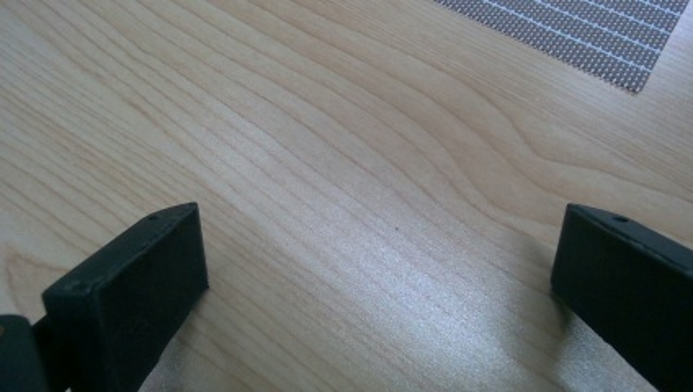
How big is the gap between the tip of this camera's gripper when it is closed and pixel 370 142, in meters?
0.02

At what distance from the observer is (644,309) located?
0.204ft

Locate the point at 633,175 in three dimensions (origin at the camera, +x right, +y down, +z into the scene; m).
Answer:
(0.090, -0.006, 0.110)

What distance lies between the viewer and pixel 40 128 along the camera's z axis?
119mm

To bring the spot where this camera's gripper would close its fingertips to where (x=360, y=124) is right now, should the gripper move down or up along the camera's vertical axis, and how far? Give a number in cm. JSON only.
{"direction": "up", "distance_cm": 3.0}

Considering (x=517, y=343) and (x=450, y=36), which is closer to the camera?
(x=517, y=343)

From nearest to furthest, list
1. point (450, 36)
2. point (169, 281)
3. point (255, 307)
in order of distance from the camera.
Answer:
1. point (169, 281)
2. point (255, 307)
3. point (450, 36)

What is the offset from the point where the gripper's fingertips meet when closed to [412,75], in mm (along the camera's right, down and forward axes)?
(15, -50, 16)

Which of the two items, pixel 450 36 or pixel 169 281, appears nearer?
pixel 169 281

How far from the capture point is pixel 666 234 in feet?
0.34

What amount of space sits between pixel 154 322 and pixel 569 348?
0.314ft

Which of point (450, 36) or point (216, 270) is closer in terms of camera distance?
point (216, 270)

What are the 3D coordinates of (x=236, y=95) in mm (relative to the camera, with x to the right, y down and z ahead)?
(-39, -35, 125)

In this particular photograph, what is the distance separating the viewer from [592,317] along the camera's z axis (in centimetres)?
7.3

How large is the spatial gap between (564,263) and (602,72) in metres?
0.09

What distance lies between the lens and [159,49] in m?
0.14

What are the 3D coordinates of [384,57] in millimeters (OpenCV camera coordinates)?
(15, -52, 133)

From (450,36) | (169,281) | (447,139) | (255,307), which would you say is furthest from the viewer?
(450,36)

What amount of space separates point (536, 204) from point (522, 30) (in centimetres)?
7.7

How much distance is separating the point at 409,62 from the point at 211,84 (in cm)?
7.3

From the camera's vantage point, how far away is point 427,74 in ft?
0.42

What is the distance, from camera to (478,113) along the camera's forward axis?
121mm

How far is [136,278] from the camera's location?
6.0 centimetres

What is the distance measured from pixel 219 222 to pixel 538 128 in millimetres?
107

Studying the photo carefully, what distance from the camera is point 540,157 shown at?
11.3 centimetres

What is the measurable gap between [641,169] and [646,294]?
6.9 cm

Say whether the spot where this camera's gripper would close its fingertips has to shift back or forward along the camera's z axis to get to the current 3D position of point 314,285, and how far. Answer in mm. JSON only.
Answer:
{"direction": "back", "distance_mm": 17}
